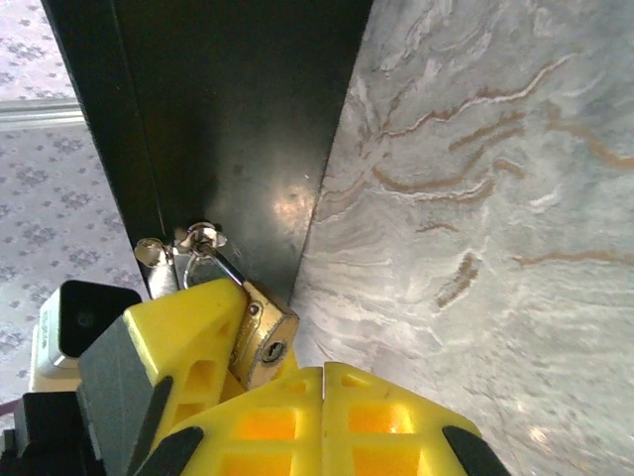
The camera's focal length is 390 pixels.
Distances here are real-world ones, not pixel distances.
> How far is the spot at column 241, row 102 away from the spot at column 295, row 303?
~16.2 centimetres
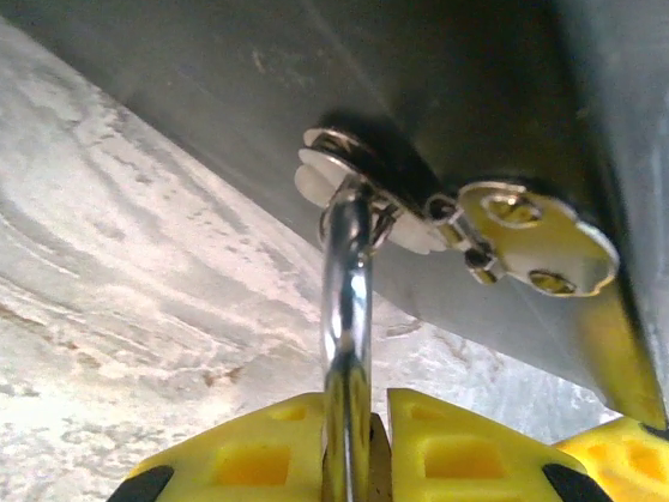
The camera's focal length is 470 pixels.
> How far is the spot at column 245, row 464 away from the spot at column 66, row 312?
~4.8 centimetres
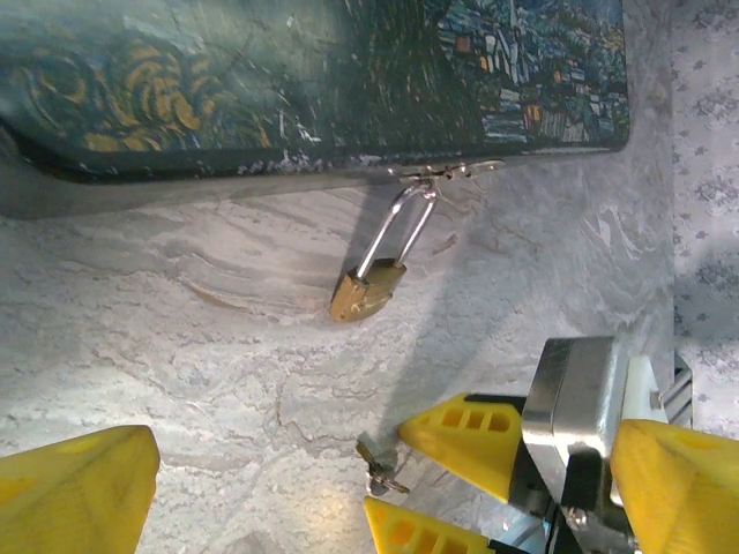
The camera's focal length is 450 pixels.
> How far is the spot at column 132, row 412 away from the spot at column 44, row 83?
~11.7 centimetres
